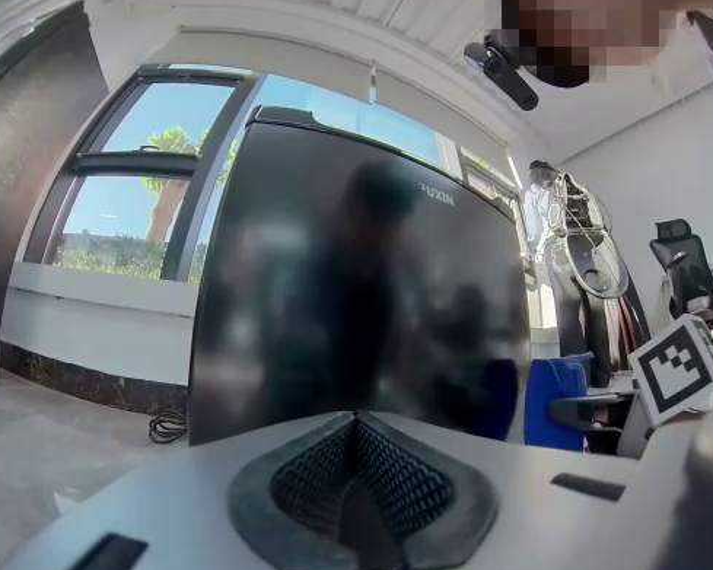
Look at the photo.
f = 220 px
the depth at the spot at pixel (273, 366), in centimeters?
Maybe 14.0 centimeters.

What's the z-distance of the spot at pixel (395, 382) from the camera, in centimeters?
Close to 17.0 centimeters.

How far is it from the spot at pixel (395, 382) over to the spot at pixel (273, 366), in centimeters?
I'd say 9.8 centimeters.

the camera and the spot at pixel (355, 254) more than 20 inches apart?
no

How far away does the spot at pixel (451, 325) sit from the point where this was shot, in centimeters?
About 20.6 centimeters from the camera.

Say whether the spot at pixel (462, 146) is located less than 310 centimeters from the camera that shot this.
yes

